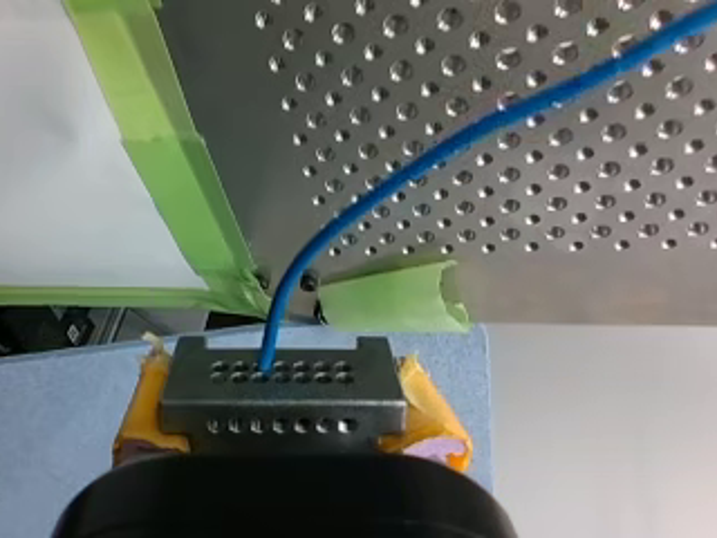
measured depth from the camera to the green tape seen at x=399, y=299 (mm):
371
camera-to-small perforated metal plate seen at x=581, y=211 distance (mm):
313
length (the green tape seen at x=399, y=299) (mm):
75
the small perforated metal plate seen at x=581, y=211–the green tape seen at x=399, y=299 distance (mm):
102
